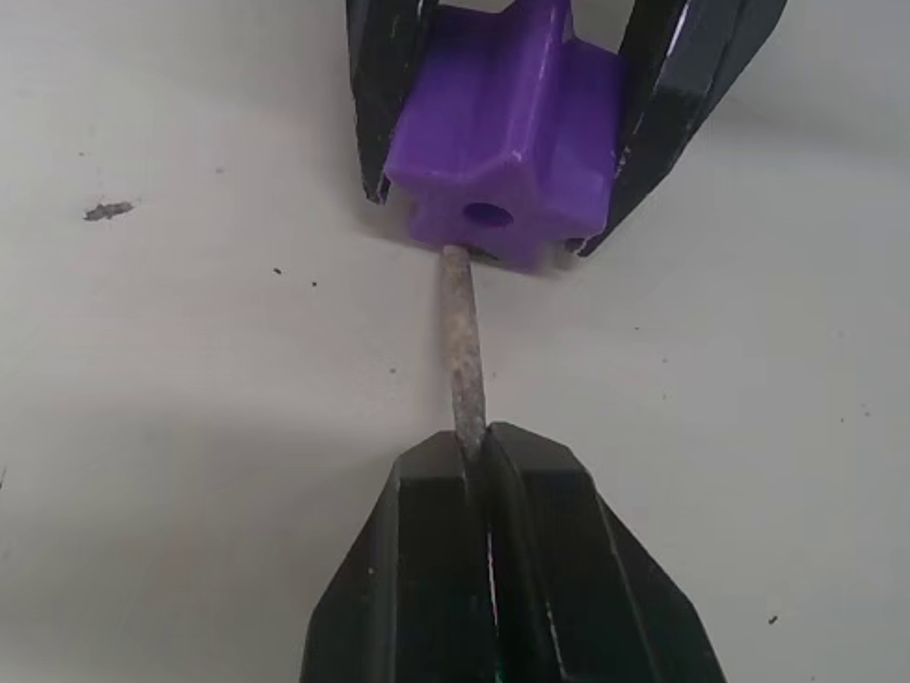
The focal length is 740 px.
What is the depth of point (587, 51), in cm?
10.4
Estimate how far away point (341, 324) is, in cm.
11.6
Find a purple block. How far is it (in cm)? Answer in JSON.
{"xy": [503, 153], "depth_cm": 9.5}
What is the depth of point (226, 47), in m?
0.128
